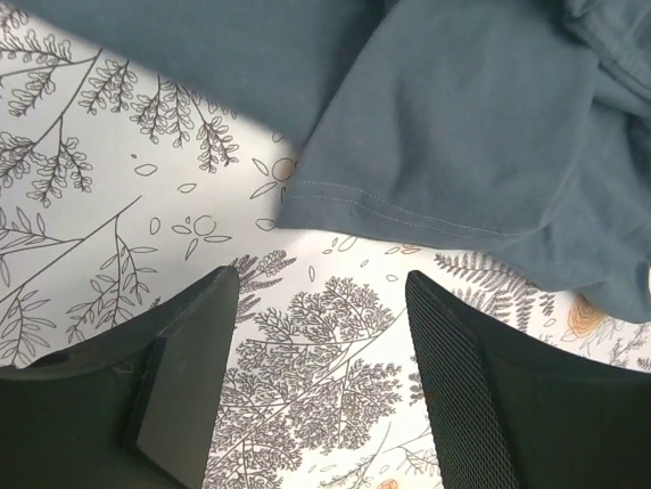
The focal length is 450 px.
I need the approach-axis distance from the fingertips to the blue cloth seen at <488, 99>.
0.071 m
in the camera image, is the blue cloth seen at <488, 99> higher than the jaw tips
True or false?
True
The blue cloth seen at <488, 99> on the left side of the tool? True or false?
False
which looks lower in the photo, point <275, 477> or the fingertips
Point <275, 477>
